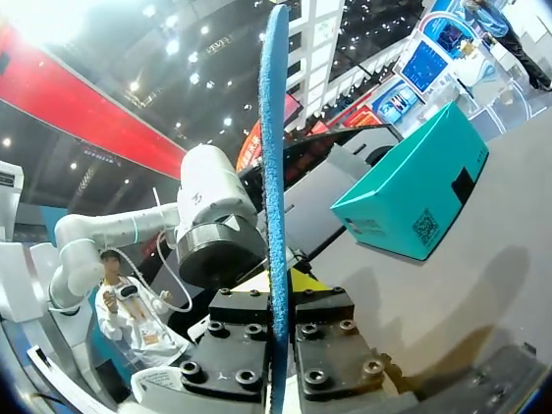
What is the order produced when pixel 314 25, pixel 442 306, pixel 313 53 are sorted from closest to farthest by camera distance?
pixel 442 306 < pixel 314 25 < pixel 313 53

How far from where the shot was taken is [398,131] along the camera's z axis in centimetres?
259.1

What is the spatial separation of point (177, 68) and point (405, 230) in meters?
5.720

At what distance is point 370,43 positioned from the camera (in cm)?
550.6

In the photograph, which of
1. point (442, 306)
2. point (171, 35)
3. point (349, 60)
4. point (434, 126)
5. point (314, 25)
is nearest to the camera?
point (442, 306)

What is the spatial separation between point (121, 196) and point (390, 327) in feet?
23.210

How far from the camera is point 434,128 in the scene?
10.34 inches

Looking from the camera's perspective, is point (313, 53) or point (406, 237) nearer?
point (406, 237)

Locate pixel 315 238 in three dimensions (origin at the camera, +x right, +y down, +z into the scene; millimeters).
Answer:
(490, 397, 2531)

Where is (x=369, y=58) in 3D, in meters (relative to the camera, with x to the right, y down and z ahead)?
(3.523, -5.558, 5.774)

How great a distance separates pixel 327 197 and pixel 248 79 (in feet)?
16.104

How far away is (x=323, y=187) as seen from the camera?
2542 mm

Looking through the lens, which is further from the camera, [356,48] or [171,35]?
[356,48]

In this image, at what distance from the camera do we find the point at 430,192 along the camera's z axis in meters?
0.258

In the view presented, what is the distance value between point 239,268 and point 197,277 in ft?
0.135

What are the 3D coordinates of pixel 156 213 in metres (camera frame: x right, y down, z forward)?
(-0.404, 0.026, 0.624)

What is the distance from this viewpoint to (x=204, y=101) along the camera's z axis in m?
5.117

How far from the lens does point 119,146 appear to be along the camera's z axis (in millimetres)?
4194

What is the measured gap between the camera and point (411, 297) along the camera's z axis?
21.8 cm

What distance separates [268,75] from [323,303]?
9.8 centimetres

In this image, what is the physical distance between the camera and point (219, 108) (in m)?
5.569

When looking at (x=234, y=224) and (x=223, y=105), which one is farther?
(x=223, y=105)

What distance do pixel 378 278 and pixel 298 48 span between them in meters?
6.828
